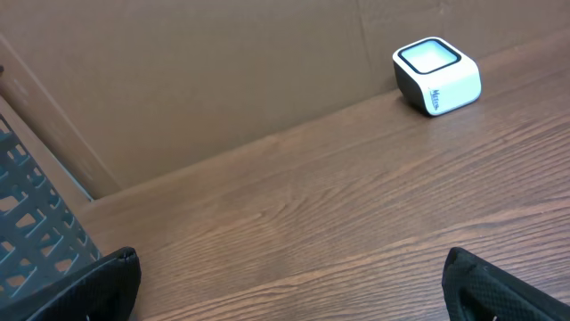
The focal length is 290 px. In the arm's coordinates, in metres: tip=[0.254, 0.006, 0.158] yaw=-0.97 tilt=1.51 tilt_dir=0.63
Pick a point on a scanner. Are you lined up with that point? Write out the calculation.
Scanner: at (437, 76)
Spot straight below the gripper: below the image
Error right in the image ≈ 0.204 m
Error up in the image ≈ 0.375 m
Image right, in the arm's axes = (cos(yaw), sin(yaw)) = (cos(-0.97), sin(-0.97)) = (0.565, -0.825)
Image up, in the arm's axes = (-sin(yaw), cos(yaw)) = (0.825, 0.565)
Move = error right × image right + error up × image up = 0.204 × (0.565, -0.825) + 0.375 × (0.825, 0.565) = (0.425, 0.044) m
Target = tip + move = (0.254, 0.006) + (0.425, 0.044) = (0.679, 0.050) m
Distance to move = √(0.425² + 0.044²) = 0.427 m
Lined up (within 0.02 m)? 0.427 ≥ 0.02, so no
